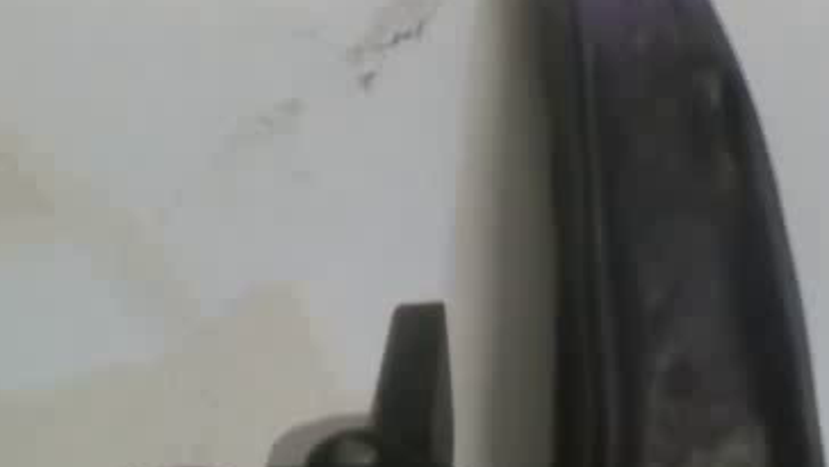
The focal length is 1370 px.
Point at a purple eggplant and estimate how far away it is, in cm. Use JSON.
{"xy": [686, 438], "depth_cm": 20.3}
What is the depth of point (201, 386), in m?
0.22
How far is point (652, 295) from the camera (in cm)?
21.6
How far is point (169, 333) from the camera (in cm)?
22.3
